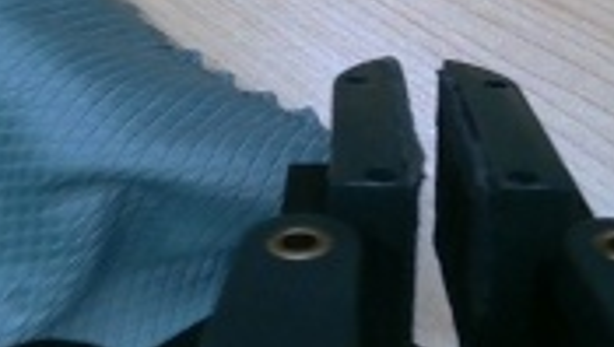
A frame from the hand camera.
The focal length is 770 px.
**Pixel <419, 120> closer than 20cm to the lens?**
yep

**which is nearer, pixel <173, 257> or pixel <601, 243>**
pixel <601, 243>

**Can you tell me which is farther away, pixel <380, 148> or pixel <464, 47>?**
pixel <464, 47>

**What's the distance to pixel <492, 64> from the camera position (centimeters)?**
about 16.8cm

